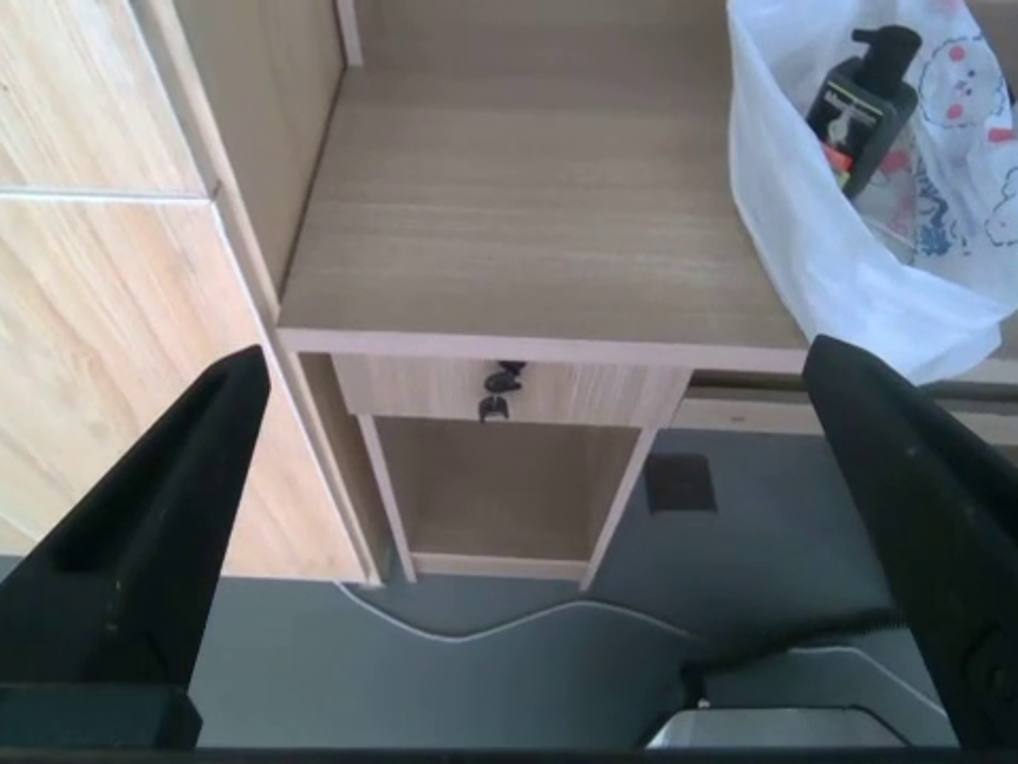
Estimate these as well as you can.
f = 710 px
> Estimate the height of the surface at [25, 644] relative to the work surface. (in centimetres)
32.6
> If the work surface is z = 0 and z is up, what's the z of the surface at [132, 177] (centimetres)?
12.3
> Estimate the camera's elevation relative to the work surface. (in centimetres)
40.1
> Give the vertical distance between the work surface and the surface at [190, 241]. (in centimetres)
7.2
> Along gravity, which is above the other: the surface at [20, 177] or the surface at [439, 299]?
surface at [20, 177]
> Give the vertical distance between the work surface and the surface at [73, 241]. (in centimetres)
6.9
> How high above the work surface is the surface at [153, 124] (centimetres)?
16.1
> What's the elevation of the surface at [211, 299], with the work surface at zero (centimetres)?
1.6
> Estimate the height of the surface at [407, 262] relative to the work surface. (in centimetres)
0.0
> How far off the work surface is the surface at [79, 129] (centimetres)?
15.5
